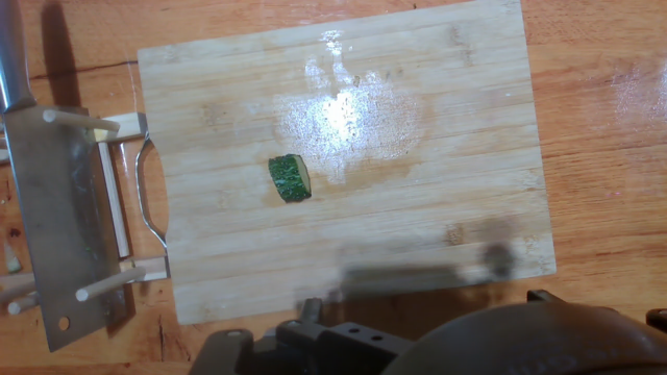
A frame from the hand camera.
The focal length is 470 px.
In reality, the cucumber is 0.029 metres wide.
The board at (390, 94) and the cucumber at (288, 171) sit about 0.112 metres from each other.
